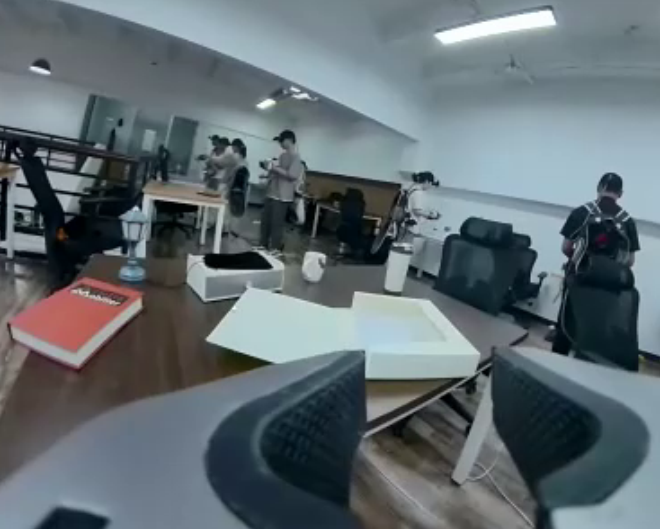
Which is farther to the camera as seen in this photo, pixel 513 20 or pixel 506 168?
pixel 506 168

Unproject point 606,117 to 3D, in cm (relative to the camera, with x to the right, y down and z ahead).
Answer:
(279.7, -148.7, 155.3)

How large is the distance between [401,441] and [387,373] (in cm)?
96.1

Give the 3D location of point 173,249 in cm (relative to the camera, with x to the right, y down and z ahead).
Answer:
(-185.2, -12.8, 324.8)

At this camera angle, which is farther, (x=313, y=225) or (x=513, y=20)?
(x=313, y=225)

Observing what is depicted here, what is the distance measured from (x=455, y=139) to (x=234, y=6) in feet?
10.281

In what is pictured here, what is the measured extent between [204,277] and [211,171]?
429.0cm

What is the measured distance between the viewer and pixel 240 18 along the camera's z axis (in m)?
2.160

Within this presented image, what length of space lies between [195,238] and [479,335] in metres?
3.893

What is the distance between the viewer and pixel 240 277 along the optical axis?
0.776 metres

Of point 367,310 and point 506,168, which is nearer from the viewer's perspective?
point 367,310

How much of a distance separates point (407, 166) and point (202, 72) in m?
4.510

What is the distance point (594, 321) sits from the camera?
0.967 m

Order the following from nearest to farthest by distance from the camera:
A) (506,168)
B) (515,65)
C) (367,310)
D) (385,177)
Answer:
(367,310)
(515,65)
(506,168)
(385,177)

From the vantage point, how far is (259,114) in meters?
5.664

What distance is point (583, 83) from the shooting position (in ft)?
5.511

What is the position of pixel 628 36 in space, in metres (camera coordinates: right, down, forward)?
(2.633, -2.123, 0.915)

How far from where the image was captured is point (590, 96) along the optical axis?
1646mm

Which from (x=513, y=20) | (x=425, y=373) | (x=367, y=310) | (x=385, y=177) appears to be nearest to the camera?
(x=425, y=373)

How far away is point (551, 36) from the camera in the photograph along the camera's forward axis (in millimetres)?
1523

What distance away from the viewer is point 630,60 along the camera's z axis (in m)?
1.031

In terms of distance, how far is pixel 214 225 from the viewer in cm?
439.6

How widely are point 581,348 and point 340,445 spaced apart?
1519mm
